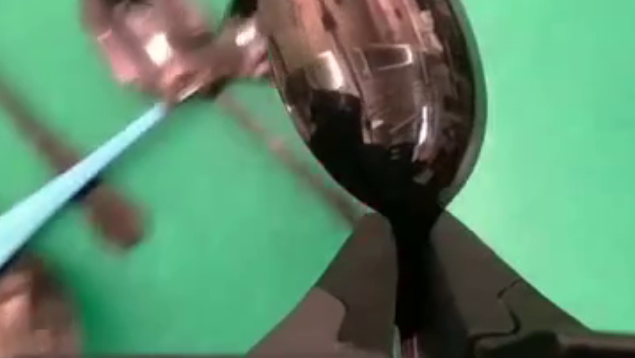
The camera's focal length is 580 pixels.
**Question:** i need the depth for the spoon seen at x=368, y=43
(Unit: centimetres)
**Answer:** approximately 8.7 centimetres

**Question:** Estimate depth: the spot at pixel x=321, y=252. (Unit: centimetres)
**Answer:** approximately 19.9 centimetres

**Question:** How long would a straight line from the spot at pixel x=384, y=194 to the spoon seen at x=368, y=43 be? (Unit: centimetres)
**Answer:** approximately 2.4 centimetres

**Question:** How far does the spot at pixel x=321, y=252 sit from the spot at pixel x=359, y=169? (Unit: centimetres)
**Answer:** approximately 10.9 centimetres

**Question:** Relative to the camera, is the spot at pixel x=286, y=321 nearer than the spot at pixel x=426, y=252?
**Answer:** yes

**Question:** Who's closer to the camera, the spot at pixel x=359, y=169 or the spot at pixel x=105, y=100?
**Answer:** the spot at pixel x=359, y=169

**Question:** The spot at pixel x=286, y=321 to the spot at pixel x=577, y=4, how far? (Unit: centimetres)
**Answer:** approximately 19.2 centimetres

